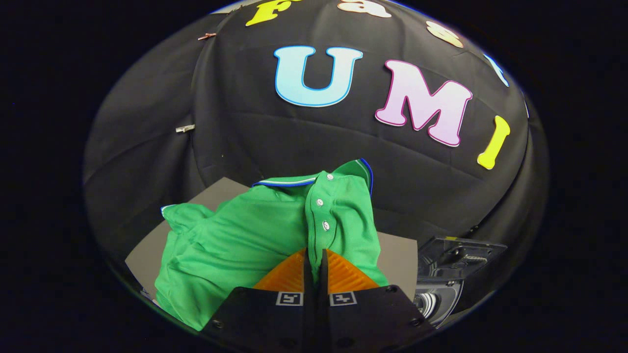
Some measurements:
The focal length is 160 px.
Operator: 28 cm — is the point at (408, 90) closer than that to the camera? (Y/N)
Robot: N
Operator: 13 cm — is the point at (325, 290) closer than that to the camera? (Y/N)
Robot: Y
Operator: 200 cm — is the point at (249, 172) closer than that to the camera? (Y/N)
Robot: Y
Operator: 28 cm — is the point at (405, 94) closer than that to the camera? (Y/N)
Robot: N
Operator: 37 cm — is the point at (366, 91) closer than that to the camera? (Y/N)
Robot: N
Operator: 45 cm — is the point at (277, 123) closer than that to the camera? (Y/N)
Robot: N
